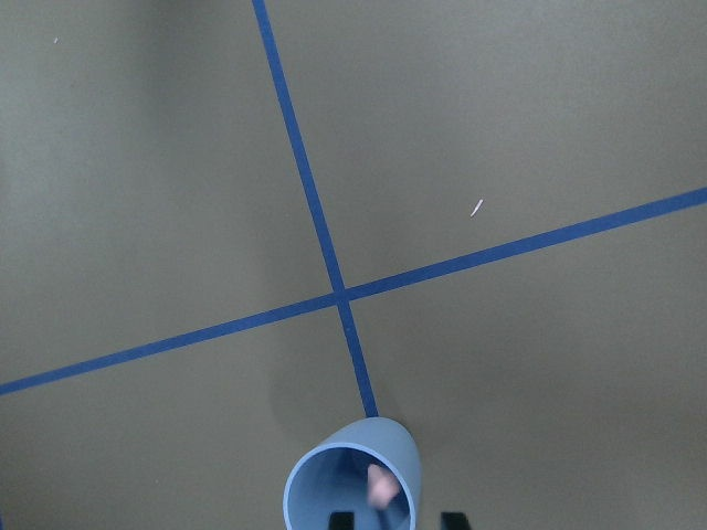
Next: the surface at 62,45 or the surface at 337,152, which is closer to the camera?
The closer one is the surface at 337,152.

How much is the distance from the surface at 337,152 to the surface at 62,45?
~302 millimetres

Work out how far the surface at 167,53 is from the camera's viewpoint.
455 millimetres.

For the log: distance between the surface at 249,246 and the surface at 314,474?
Estimated: 189 millimetres.

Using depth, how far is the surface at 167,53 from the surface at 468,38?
It comes to 264 millimetres.

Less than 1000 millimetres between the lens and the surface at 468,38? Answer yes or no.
Yes

